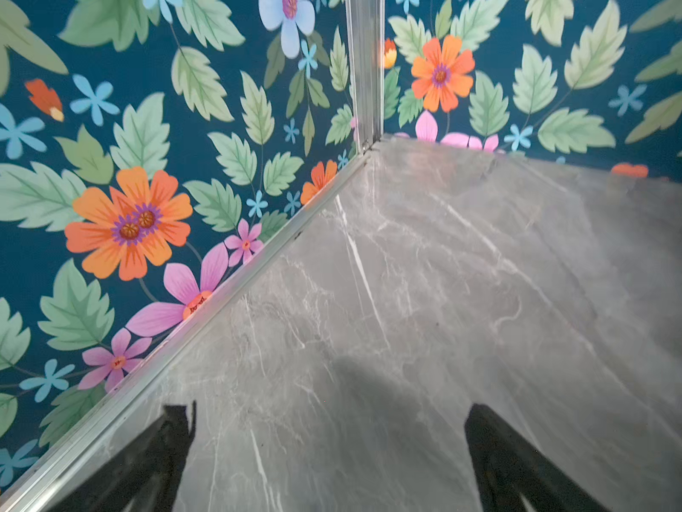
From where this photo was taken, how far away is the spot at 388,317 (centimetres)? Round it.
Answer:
25 centimetres
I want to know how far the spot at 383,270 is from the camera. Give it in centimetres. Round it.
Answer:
29 centimetres
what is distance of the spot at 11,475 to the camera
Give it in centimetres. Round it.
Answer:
22 centimetres
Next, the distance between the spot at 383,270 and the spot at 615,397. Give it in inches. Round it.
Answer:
7 inches
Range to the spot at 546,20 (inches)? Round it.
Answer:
13 inches
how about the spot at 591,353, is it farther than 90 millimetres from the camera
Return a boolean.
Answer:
true
